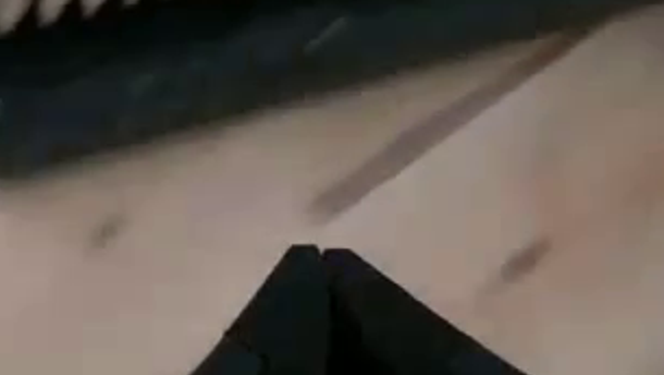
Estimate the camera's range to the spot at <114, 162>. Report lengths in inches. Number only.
8.8
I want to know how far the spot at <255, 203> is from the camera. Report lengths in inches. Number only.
9.2
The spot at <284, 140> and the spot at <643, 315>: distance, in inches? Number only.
5.6
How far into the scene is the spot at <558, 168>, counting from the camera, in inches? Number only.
10.6
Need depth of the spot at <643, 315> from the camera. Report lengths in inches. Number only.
10.3
